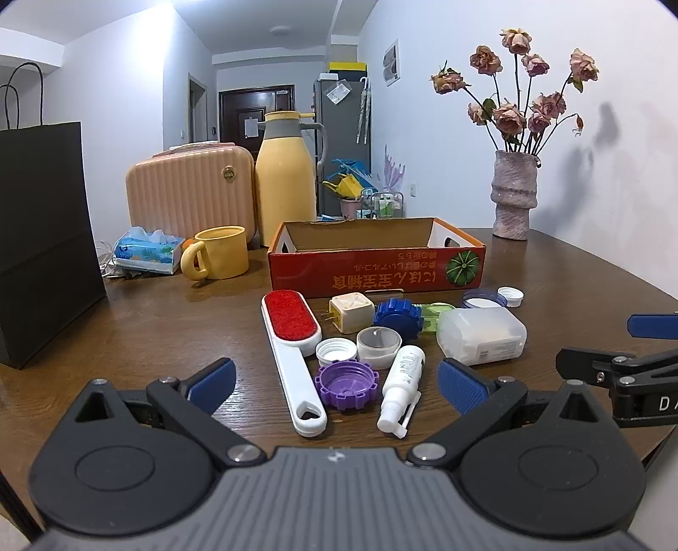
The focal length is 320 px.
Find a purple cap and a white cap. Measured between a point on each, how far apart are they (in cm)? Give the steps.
Purple cap: at (346, 384), depth: about 27.2 cm
White cap: at (336, 351), depth: about 30.8 cm
Gap in the image plane: about 2.5 cm
Depth gap = 30.8 - 27.2 = 3.6 cm
Total distance = sqrt(gap in the image plane^2 + depth gap^2) = sqrt(2.5^2 + 3.6^2) = 4.4 cm
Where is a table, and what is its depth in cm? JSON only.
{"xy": [572, 271], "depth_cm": 54.3}
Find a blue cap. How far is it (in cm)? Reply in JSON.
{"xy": [398, 318], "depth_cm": 31.9}
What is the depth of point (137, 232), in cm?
54.6
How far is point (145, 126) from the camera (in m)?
2.209
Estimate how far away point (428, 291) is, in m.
0.467
